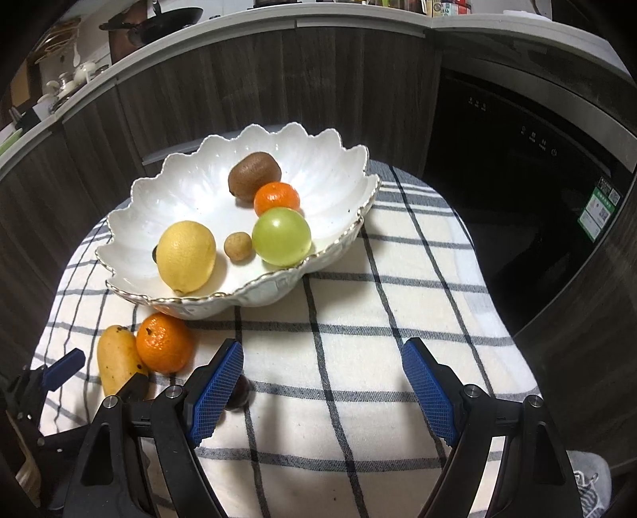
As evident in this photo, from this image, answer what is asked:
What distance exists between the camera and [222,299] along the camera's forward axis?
134mm

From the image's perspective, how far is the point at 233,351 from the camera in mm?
105

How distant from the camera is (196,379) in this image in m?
0.081

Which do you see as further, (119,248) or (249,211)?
(249,211)

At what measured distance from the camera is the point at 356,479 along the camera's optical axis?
0.113 m

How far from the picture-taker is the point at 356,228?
15.1 cm

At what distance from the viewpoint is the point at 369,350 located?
6.76 inches

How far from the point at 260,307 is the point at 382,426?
5.21 inches

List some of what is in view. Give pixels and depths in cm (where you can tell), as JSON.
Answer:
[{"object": "white scalloped bowl", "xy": [191, 191], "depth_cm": 28.3}, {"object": "black appliance", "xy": [517, 179], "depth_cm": 32.9}, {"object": "dark plum", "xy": [239, 393]}, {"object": "yellow mango", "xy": [118, 358]}]

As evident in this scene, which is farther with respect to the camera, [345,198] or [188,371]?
[345,198]

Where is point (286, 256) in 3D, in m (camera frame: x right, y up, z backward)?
(-0.028, 0.014, -0.190)

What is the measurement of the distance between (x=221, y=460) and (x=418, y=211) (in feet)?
1.014

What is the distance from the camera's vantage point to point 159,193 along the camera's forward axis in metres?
0.253

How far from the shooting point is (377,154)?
73.0 cm

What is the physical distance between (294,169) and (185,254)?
0.184m

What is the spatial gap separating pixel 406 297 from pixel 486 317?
7.9cm

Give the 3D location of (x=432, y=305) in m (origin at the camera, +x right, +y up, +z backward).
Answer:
(0.094, -0.026, -0.192)

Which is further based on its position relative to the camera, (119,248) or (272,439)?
(119,248)
